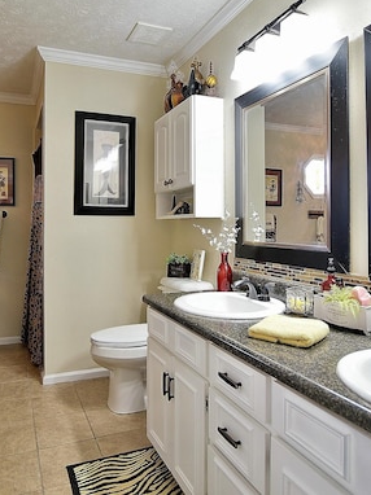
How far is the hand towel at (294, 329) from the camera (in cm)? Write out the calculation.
Edges: (250, 326), (327, 336)
Actual span ≈ 24.5 cm
Apparent span = √((327 - 250)² + (336 - 326)²) = 78 px
Focal length ≈ 370 px
Distance = focal length × actual span / apparent span = 370 × 24.5 / 78 = 116.2 cm
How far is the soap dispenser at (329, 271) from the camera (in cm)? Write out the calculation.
Edges: (332, 256), (323, 291)
Actual span ≈ 14.9 cm
Apparent span = √((332 - 323)² + (291 - 256)²) = 36 px
Distance = focal length × actual span / apparent span = 370 × 14.9 / 36 = 153.1 cm
